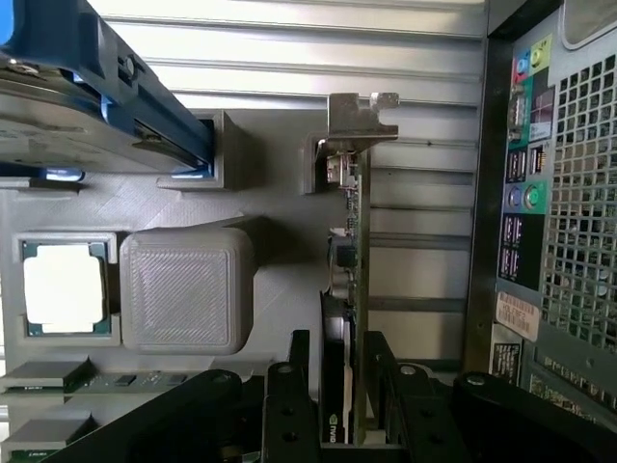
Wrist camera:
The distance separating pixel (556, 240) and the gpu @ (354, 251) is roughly 95 mm.
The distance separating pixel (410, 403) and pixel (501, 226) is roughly 160 mm.
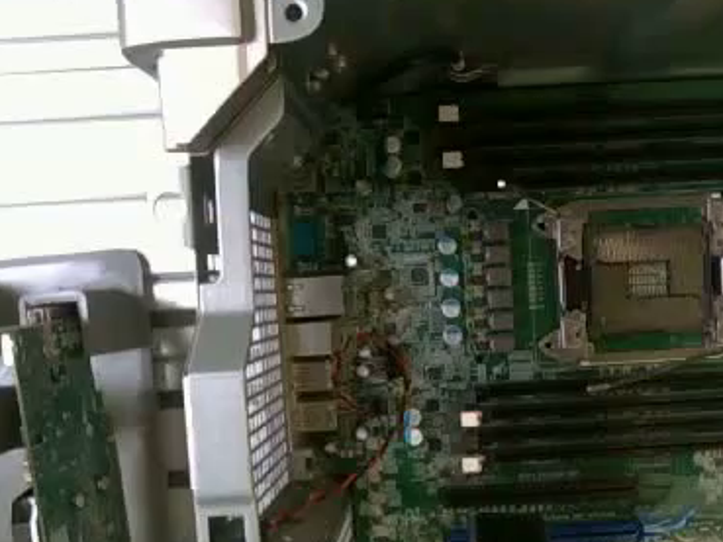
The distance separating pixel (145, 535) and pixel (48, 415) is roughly 99 mm.
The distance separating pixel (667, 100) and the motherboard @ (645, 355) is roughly 117 mm.
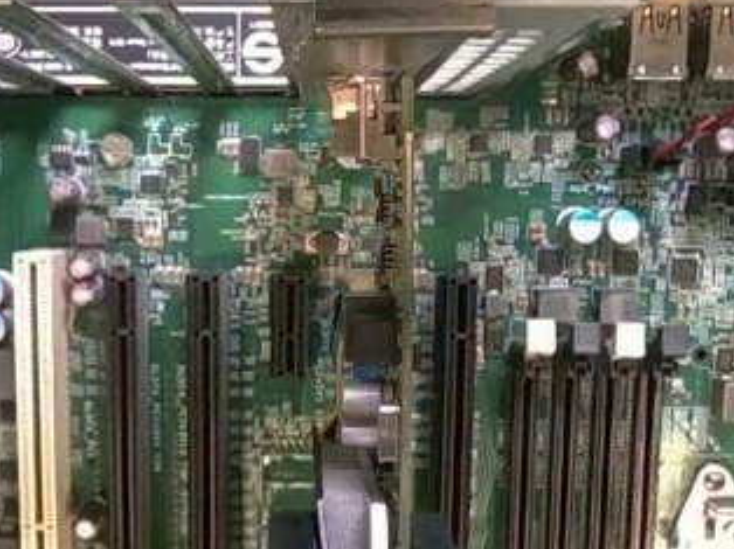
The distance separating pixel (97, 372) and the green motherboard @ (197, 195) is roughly 52 mm.
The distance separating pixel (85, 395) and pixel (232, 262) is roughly 51 mm.
